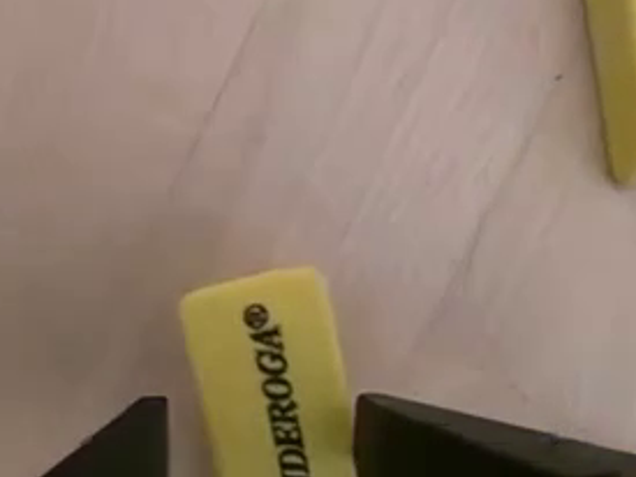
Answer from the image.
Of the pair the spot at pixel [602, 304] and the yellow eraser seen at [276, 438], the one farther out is the spot at pixel [602, 304].
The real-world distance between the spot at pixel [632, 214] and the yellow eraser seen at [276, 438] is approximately 6.7 centimeters.
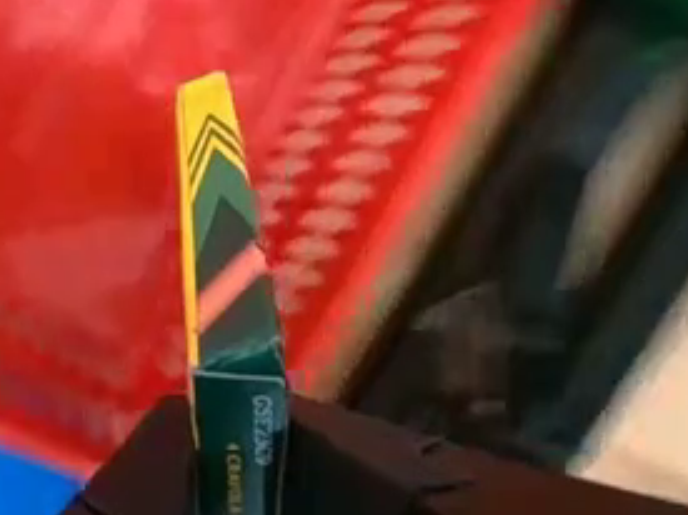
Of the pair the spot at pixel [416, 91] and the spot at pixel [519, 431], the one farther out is the spot at pixel [519, 431].
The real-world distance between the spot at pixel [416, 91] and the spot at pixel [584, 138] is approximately 6.4 centimeters.
